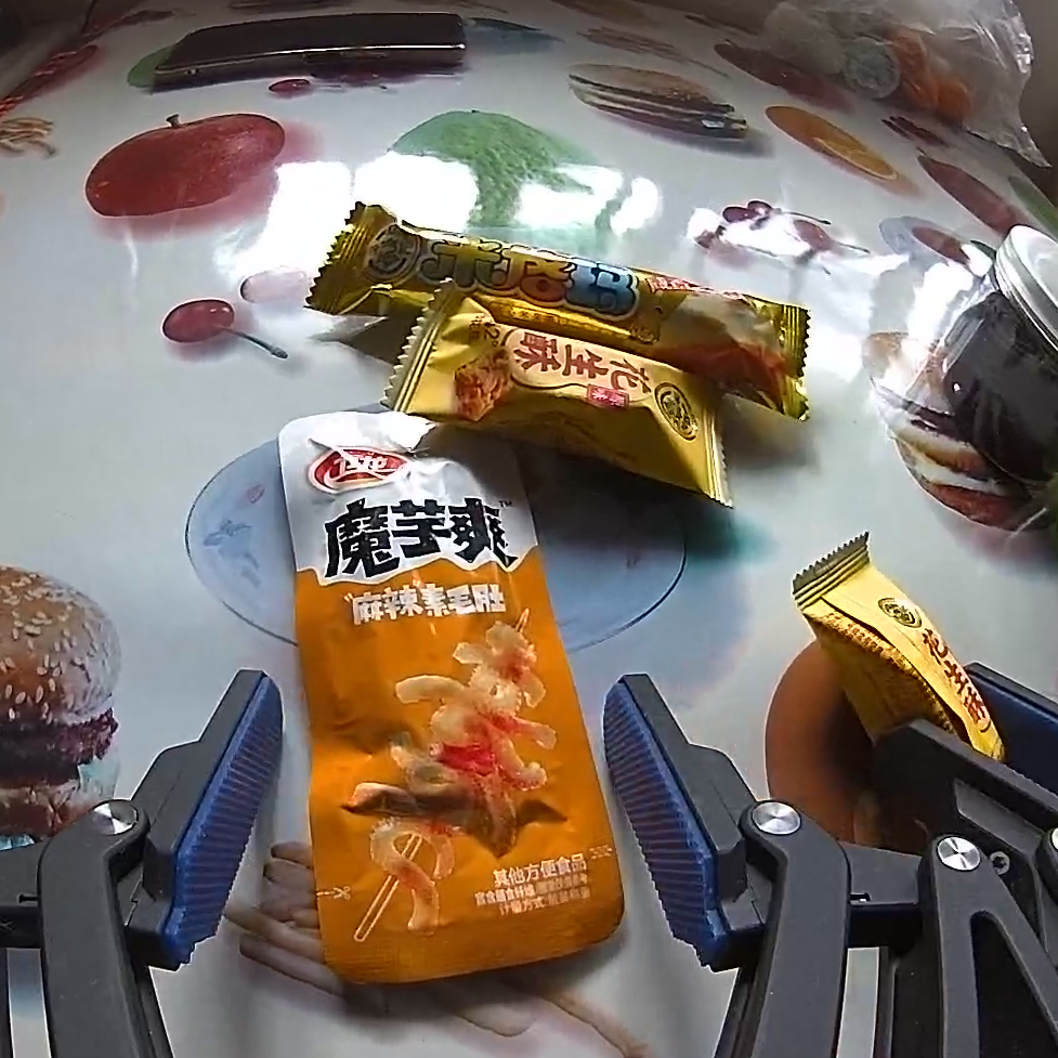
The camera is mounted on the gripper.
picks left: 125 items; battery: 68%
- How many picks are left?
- 125 items
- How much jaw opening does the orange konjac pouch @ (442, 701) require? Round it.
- Approximately 5 centimetres.
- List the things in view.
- Snack pouch, wrapped snacks, jar, plastic bag, dark flat object, gripper jaws
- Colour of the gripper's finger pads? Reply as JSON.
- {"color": "blue"}
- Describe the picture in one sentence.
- A gripper's jaws are open around a snack pouch on a food-print tabletop, with several wrapped snacks, a jar and a plastic bag nearby.
